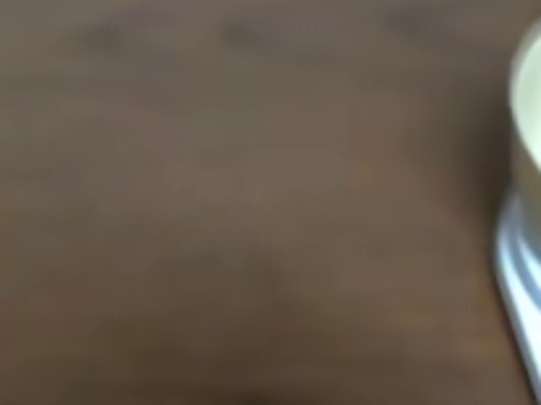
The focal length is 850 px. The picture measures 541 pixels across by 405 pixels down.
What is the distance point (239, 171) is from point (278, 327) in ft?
0.320

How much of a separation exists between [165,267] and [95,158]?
84 mm

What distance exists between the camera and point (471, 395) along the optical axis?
35.8 centimetres

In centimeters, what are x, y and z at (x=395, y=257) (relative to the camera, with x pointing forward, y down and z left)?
(40.7, 2.6, -6.1)

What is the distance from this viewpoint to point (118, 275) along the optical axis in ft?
1.319

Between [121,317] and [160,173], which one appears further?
[160,173]

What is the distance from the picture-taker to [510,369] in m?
0.366

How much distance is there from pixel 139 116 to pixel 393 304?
17.9cm

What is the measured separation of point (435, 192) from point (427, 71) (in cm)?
9.7

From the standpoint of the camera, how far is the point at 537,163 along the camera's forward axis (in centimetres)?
30.3

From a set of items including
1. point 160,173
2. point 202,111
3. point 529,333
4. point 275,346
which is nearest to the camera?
point 529,333

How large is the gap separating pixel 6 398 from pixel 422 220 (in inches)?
8.08

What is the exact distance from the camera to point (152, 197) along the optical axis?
434 millimetres

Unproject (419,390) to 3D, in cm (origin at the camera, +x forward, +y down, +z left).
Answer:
(36.0, 8.0, -6.4)

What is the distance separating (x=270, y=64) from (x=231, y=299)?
0.558ft

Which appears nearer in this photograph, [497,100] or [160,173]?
[160,173]

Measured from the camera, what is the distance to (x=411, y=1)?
0.547 meters

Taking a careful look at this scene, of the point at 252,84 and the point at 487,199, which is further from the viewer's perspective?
the point at 252,84

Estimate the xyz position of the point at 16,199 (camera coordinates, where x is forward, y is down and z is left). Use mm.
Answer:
(433, -2, 124)

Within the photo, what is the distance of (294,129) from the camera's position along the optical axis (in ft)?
1.530

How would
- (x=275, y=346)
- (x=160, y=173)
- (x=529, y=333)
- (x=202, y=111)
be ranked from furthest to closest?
(x=202, y=111), (x=160, y=173), (x=275, y=346), (x=529, y=333)

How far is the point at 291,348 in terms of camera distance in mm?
375

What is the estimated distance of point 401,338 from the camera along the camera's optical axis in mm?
377
